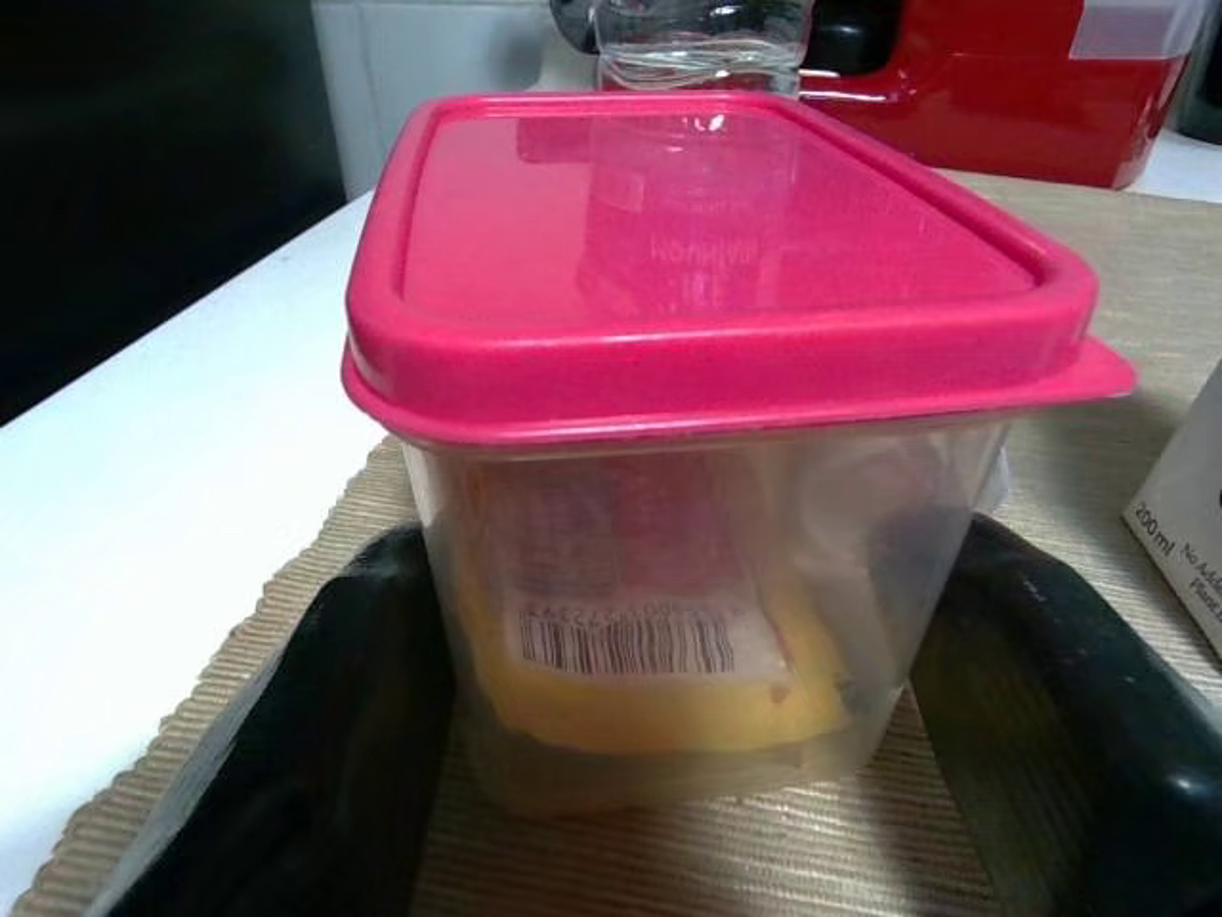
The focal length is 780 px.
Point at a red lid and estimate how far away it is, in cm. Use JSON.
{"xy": [778, 323], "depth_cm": 5.5}
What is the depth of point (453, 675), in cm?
8.5
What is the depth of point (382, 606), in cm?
7.3
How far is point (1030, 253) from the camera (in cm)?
6.9
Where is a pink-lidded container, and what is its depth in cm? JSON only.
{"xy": [697, 354], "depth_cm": 5.4}
